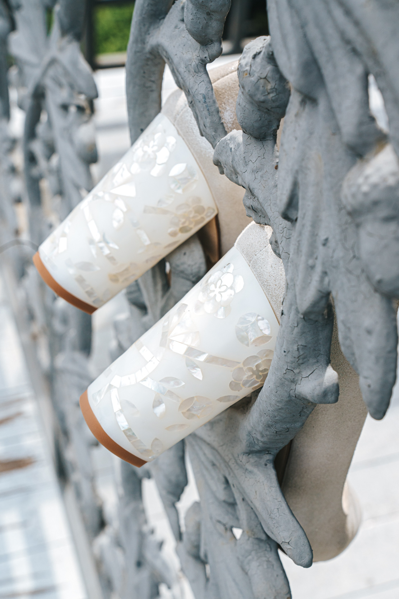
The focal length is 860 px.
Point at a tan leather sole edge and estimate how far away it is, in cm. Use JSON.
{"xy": [104, 435], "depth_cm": 48.0}
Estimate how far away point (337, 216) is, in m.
0.352
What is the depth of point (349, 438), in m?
0.481
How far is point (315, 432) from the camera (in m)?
0.477
